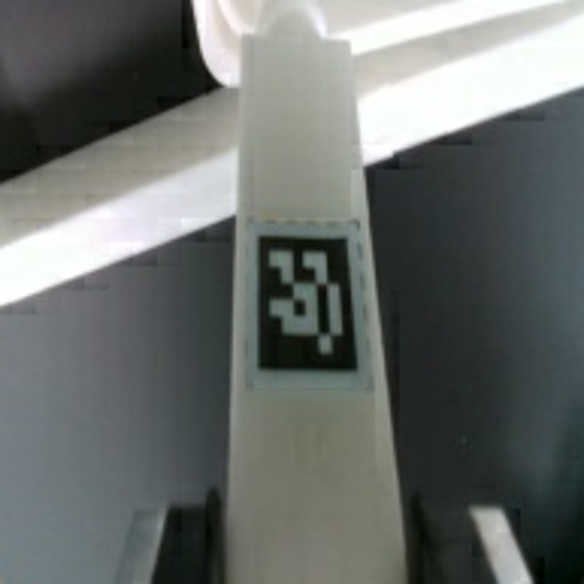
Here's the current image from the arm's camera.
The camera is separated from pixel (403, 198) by 26.6 centimetres.
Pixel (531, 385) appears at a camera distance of 34.7 centimetres.
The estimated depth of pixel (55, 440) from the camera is 34.3 centimetres.
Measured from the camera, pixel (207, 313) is 29.5 centimetres away.
